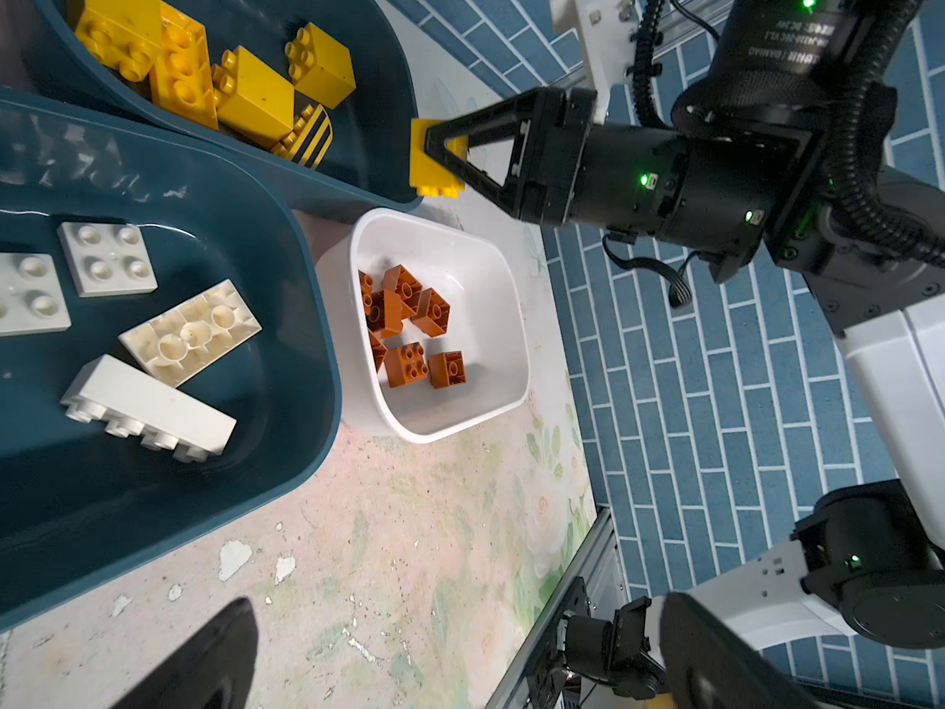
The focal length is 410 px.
Query: Is moving up or moving down in the wrist cam view what aims the gripper at the yellow plastic brick located at (319, 56)?
Result: up
Query: What's the sideways correction so the jaws line up with the yellow plastic brick located at (319, 56) (inches)?
Result: left: 4.0
Query: Exercise: find the lateral displacement from the fingertips to the long white plastic brick located at (118, 395). I need it in inches.
Result: left: 5.9
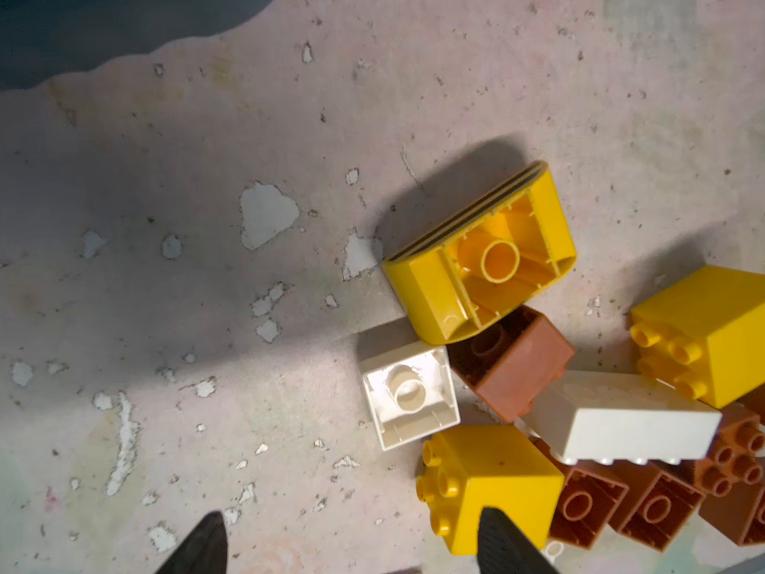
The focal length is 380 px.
Query: Is moving up or moving down in the wrist cam view what aims the gripper at the yellow brick located at (720, 331)?
Result: up
Query: What's the sideways correction so the jaws line up with the yellow brick located at (720, 331) (inches)?
Result: right: 5.2
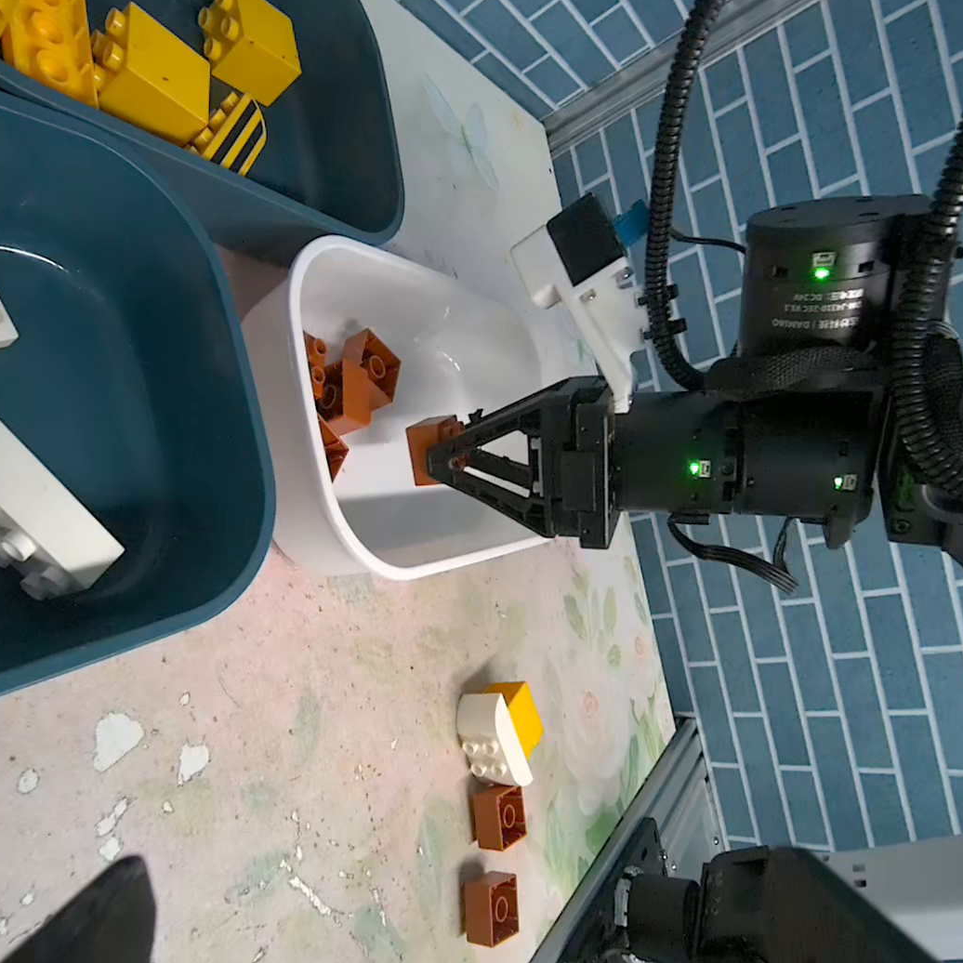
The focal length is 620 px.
Query: Is moving up or moving down in the wrist cam view what aims the gripper at the white container located at (378, 285)?
Result: up
Query: What's the sideways correction so the jaws line up with the yellow brick located at (248, 30) (inches)?
Result: left: 4.2
